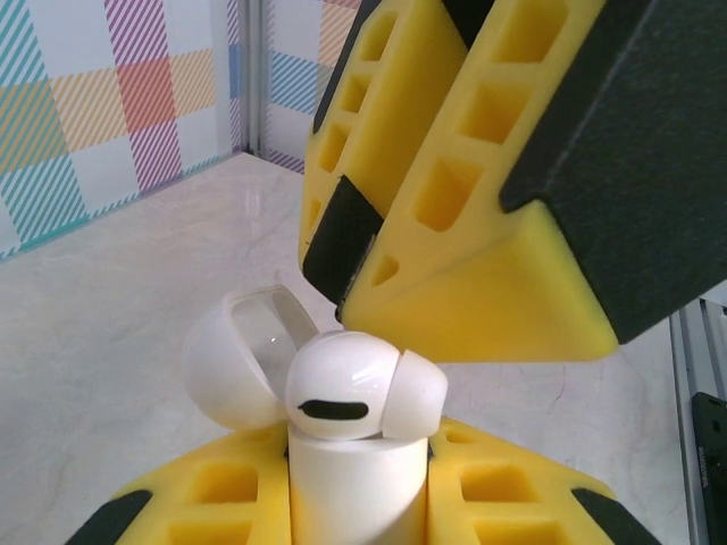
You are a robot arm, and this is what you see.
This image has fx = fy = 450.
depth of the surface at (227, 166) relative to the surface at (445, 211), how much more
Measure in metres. 0.676
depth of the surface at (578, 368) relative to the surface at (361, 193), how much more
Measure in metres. 0.398
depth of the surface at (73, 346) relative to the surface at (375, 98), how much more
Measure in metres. 0.333
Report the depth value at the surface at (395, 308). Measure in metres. 0.064
